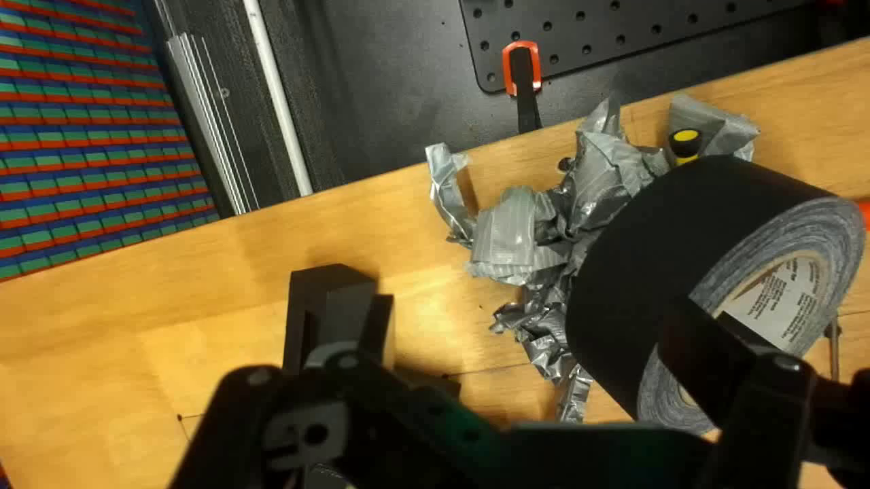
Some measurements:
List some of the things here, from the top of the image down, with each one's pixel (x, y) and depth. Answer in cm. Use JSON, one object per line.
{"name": "white rod", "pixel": [260, 36], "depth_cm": 94.2}
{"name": "yellow and black screwdriver", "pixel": [685, 143], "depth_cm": 22.7}
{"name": "crumpled silver duct tape", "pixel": [536, 242], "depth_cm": 25.4}

